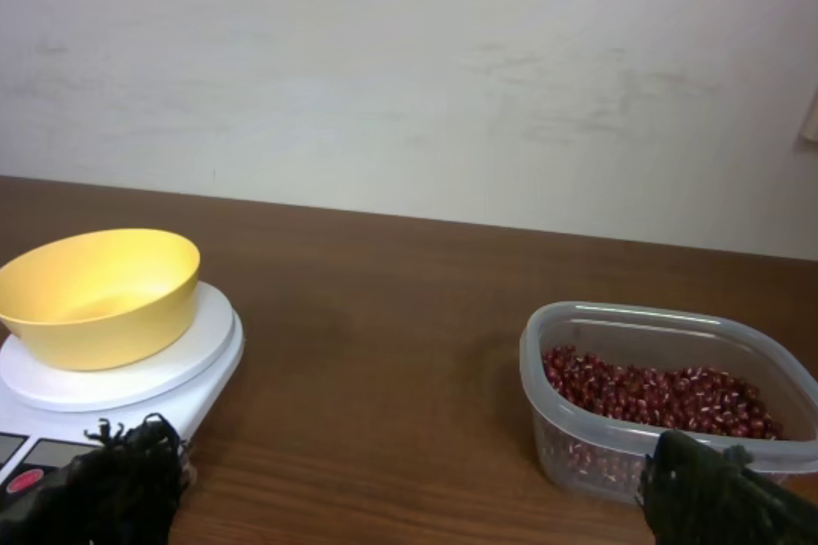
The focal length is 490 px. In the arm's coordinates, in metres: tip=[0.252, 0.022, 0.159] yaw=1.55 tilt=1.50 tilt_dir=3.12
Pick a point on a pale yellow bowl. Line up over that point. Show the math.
Pale yellow bowl: at (91, 295)
Spot straight below the gripper: below the image
Error right in the image ≈ -0.237 m
Error up in the image ≈ 0.239 m
Image right, in the arm's axes = (cos(yaw), sin(yaw)) = (cos(1.55), sin(1.55)) = (0.021, 1.000)
Image up, in the arm's axes = (-sin(yaw), cos(yaw)) = (-1.000, 0.021)
Move = error right × image right + error up × image up = -0.237 × (0.021, 1.000) + 0.239 × (-1.000, 0.021) = (-0.244, -0.232) m
Target = tip + move = (0.252, 0.022) + (-0.244, -0.232) = (0.008, -0.210) m
Length of the move = √((-0.244)² + (-0.232)²) = 0.337 m
Already lined up (within 0.02 m)? 0.337 ≥ 0.02, so no
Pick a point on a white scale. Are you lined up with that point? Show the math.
White scale: at (17, 415)
Spot straight below the gripper: below the image
Error right in the image ≈ -0.231 m
Error up in the image ≈ 0.143 m
Image right, in the arm's axes = (cos(yaw), sin(yaw)) = (cos(1.55), sin(1.55)) = (0.021, 1.000)
Image up, in the arm's axes = (-sin(yaw), cos(yaw)) = (-1.000, 0.021)
Move = error right × image right + error up × image up = -0.231 × (0.021, 1.000) + 0.143 × (-1.000, 0.021) = (-0.148, -0.228) m
Target = tip + move = (0.252, 0.022) + (-0.148, -0.228) = (0.104, -0.206) m
Length of the move = √((-0.148)² + (-0.228)²) = 0.272 m
Lined up (within 0.02 m)? 0.272 ≥ 0.02, so no
